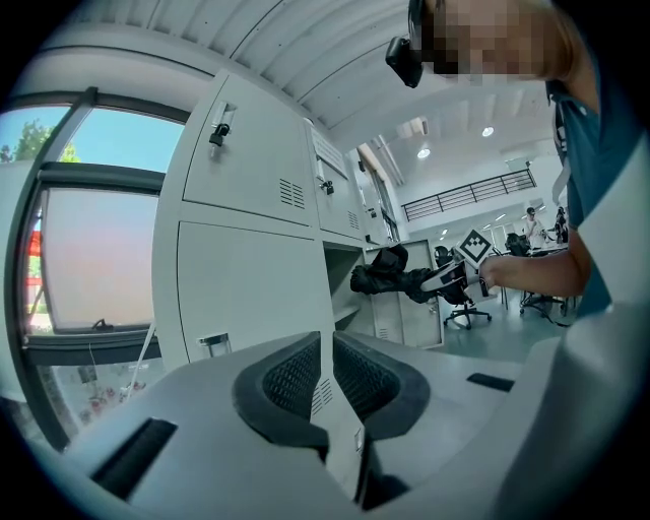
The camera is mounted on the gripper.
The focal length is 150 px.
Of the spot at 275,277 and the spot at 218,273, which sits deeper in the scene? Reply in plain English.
Comparing how far the spot at 275,277 and the spot at 218,273 are from the camera, the farther is the spot at 275,277.

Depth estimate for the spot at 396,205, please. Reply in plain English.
The depth of the spot at 396,205 is 546.4 centimetres.

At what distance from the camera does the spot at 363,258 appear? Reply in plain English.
The distance between the camera and the spot at 363,258 comes out to 59.1 centimetres.

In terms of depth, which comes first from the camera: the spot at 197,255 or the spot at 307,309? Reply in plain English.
The nearer to the camera, of the spot at 197,255 and the spot at 307,309, is the spot at 197,255.

